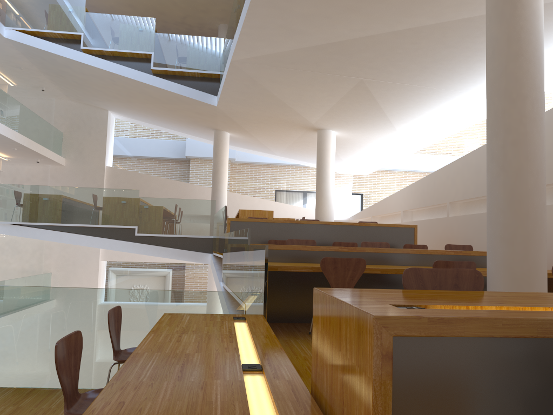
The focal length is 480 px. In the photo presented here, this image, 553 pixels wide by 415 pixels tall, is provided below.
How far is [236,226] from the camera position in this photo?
7.71 m

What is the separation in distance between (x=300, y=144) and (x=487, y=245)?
932cm

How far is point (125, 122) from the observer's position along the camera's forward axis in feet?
48.5

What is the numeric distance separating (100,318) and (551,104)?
588 centimetres

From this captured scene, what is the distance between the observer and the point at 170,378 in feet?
6.26

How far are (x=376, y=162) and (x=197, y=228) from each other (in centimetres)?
557

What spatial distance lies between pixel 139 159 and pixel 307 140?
18.4ft

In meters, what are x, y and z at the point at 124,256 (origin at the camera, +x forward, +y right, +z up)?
(14.25, -4.52, -1.45)

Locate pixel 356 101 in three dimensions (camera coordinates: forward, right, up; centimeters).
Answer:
(854, 142, 189)

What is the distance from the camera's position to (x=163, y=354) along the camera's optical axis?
232cm

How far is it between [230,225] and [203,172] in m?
7.54

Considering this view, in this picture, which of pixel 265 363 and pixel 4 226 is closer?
pixel 265 363

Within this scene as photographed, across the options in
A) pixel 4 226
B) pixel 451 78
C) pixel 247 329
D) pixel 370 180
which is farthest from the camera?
pixel 370 180

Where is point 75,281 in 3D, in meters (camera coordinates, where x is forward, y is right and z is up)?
(13.92, -5.85, -2.14)

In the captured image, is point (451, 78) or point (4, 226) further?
point (4, 226)

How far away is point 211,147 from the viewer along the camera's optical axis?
49.3 feet

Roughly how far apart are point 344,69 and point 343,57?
429 millimetres

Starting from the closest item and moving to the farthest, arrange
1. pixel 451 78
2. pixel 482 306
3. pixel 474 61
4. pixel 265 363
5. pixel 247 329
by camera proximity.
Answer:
1. pixel 482 306
2. pixel 265 363
3. pixel 247 329
4. pixel 474 61
5. pixel 451 78

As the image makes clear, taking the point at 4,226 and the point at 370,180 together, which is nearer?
the point at 4,226

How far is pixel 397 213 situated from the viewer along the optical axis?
11.6 meters

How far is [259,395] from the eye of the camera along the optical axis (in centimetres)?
180

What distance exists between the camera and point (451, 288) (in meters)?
2.20

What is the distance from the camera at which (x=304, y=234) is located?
7.83 meters
